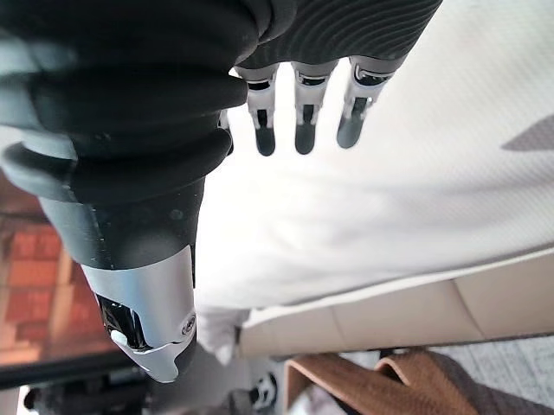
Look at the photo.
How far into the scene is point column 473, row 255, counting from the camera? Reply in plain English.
Point column 473, row 255 appears at a camera distance of 302 millimetres.
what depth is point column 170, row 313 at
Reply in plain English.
Point column 170, row 313 has a depth from the camera of 78 millimetres.
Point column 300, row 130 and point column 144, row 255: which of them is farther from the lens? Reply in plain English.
Of point column 300, row 130 and point column 144, row 255, the one with the larger depth is point column 300, row 130.
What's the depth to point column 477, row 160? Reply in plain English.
The image puts point column 477, row 160 at a depth of 232 millimetres.
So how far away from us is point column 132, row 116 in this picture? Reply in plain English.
In this image, the depth of point column 132, row 116 is roughly 48 millimetres.
